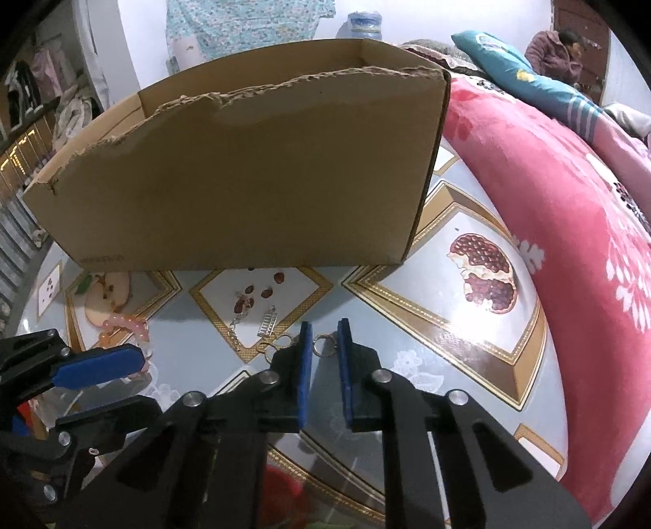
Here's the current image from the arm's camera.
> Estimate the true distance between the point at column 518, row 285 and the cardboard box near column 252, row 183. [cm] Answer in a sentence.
That's roughly 17.6 centimeters.
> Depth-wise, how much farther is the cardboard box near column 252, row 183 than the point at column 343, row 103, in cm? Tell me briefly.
by 3.0 centimeters
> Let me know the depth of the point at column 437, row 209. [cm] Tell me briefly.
17.7 centimeters, roughly.
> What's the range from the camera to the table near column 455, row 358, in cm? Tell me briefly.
Roughly 11.6 centimeters from the viewpoint.
